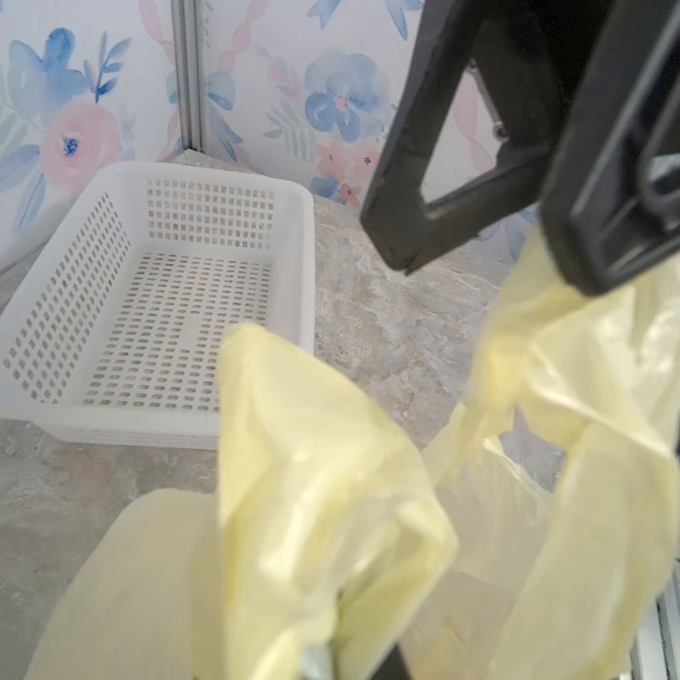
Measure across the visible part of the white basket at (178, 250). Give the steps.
Physical span ~ 26.7 cm
Opposite edges: (13, 296), (313, 314)
Span in the image = sqrt((313 - 13)**2 + (314 - 296)**2) = 301 px
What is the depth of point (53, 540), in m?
0.373
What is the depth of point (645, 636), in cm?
38.8
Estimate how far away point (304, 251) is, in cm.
50.7
